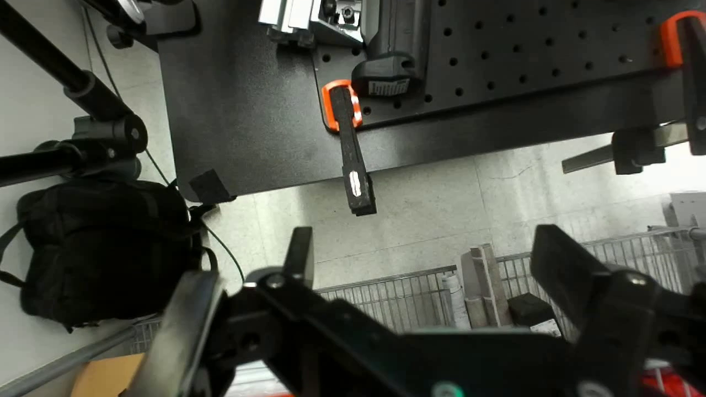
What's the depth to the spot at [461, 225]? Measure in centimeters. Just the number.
108.8

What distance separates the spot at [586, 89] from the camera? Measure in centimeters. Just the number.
33.4

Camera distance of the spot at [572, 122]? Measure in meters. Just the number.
0.337

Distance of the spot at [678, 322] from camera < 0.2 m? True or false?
true

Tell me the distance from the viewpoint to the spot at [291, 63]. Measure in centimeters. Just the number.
35.7

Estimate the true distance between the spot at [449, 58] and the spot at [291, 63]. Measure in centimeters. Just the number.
13.6

